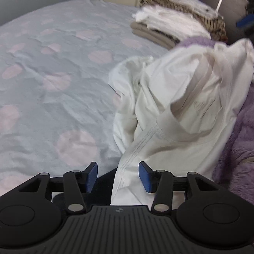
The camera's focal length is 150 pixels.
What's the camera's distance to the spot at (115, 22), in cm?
About 48.5 centimetres.
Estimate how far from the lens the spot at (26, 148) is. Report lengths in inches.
About 8.2 inches.
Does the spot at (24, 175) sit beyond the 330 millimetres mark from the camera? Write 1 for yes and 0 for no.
0
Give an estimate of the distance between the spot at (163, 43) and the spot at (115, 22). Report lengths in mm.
About 219 millimetres.
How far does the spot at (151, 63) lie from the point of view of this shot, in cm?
About 31.0 centimetres.
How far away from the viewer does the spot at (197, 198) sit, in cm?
About 6.2 centimetres.
